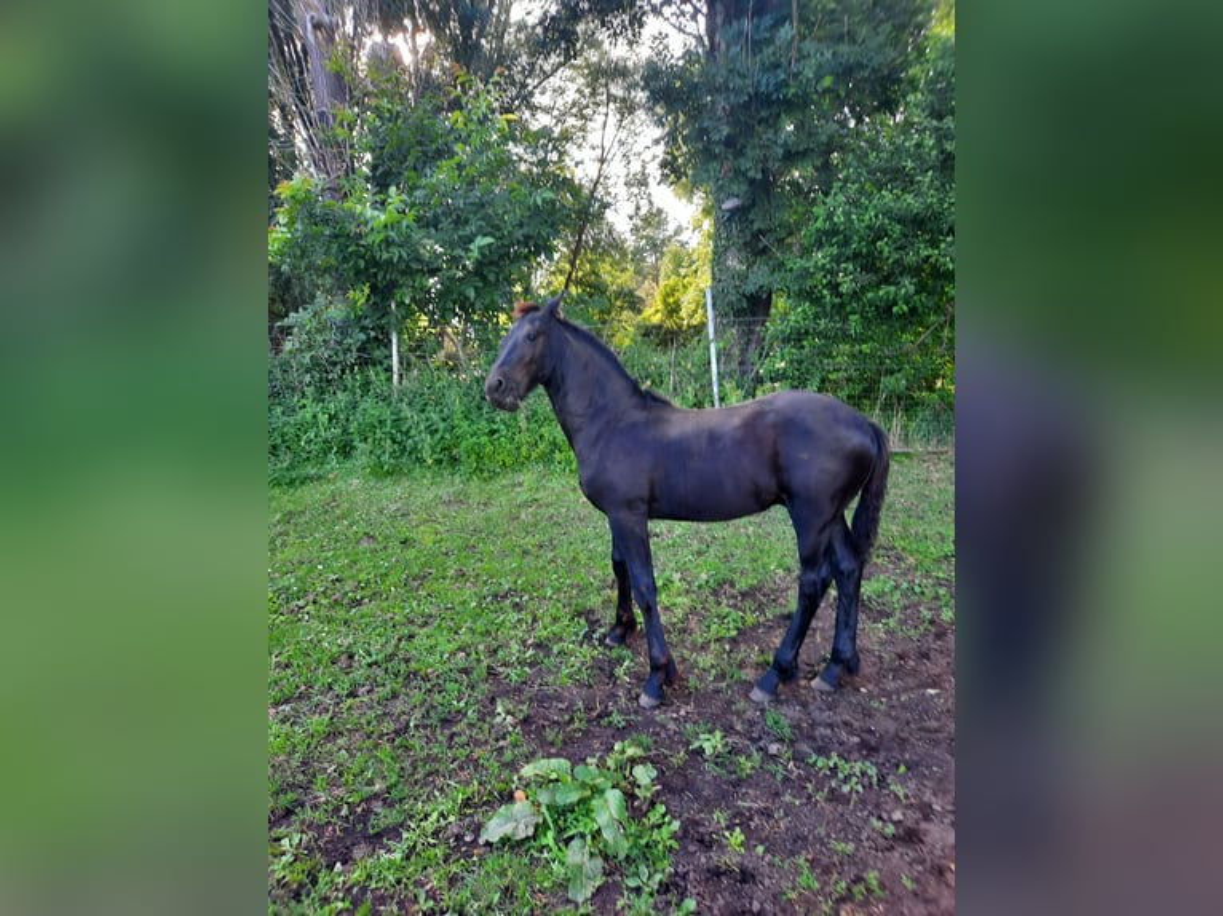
Measured in 3D, the distance from the black horse seen at (704, 477) to the leafy green plant seen at (591, 819) is 3.5 feet.
For the leafy green plant seen at (591, 819), the width is 1.5 feet.
Of the leafy green plant seen at (591, 819) and the black horse, the one farther from the camera is the black horse.
